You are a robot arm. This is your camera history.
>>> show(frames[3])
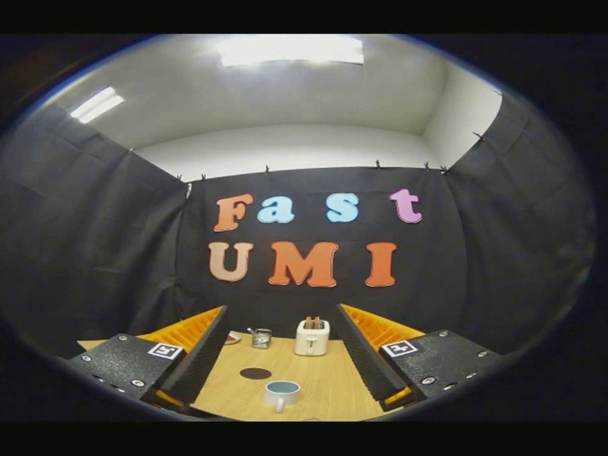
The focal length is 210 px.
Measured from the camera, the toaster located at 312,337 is 789 mm away.
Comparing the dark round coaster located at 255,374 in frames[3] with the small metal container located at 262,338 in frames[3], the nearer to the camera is the dark round coaster.
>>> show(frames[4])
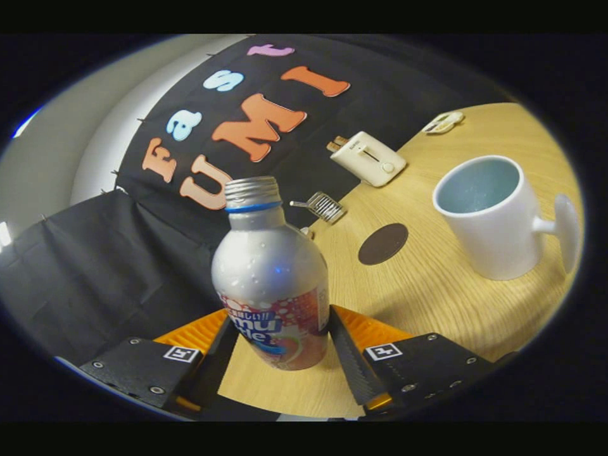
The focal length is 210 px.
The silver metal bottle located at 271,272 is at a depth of 91 mm.
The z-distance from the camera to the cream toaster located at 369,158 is 436 mm.
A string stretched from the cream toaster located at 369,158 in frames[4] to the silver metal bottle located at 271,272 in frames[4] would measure 436 mm.
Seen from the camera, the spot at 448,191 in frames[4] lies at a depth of 119 mm.
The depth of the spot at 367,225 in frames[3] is 1121 mm.
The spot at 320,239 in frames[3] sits 1133 mm from the camera.
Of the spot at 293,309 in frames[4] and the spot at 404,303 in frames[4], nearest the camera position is the spot at 293,309 in frames[4].
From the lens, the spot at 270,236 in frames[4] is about 98 mm away.
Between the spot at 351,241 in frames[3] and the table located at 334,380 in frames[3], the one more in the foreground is the table located at 334,380 in frames[3].
